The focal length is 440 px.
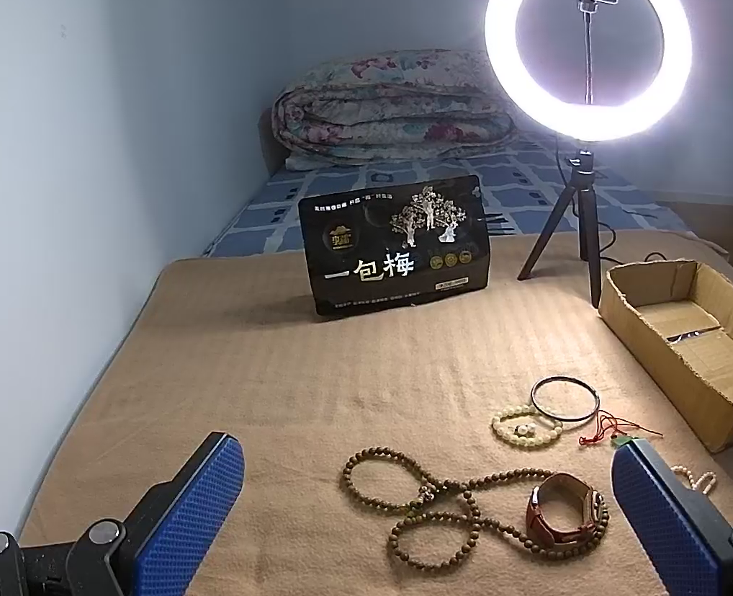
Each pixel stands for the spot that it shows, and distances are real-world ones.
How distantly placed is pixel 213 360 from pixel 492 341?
1.092ft

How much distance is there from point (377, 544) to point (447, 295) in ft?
1.173

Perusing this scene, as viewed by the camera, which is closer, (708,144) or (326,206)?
(326,206)

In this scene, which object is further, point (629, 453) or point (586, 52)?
point (586, 52)

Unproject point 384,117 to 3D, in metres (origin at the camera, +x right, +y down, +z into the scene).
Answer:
(0.043, -0.518, 1.207)

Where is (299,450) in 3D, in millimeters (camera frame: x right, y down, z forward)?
(-64, 138, 388)

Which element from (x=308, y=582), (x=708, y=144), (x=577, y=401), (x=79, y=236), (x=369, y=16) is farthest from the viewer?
(x=708, y=144)

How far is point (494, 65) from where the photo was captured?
445 mm

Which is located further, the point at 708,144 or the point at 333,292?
the point at 708,144

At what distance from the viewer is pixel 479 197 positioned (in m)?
0.559

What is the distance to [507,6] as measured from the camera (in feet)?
1.316

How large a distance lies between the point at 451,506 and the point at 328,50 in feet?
5.242

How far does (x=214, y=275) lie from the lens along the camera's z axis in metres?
0.704

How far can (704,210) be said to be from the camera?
1642 millimetres

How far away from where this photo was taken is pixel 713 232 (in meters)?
1.434

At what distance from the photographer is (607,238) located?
698mm

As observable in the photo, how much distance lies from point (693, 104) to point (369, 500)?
215.5 centimetres

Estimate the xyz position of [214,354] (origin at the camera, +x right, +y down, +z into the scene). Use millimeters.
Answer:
(-191, 68, 527)

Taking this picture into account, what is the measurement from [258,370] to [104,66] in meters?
0.500

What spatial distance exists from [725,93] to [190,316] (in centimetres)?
230.1

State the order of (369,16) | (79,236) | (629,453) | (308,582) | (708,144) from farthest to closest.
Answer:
(708,144) > (369,16) > (79,236) > (308,582) > (629,453)

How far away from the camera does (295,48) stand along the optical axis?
57.95 inches

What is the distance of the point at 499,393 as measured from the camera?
42.1cm
